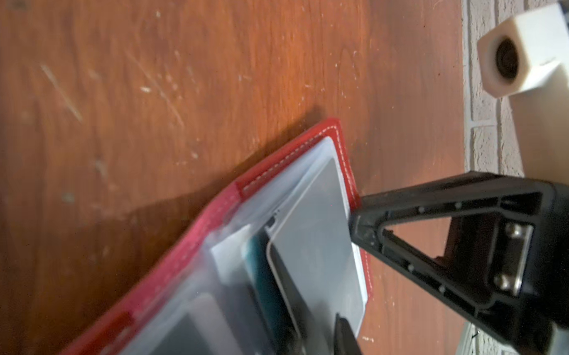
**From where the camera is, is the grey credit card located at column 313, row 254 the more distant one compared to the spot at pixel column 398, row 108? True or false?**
false

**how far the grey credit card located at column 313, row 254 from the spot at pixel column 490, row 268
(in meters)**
0.081 m

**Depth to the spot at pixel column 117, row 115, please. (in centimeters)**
6.8 cm, roughly.

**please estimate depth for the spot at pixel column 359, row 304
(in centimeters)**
Its depth is about 13.6 cm.

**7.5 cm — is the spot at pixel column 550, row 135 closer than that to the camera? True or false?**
false

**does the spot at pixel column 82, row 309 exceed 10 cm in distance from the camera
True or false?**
false

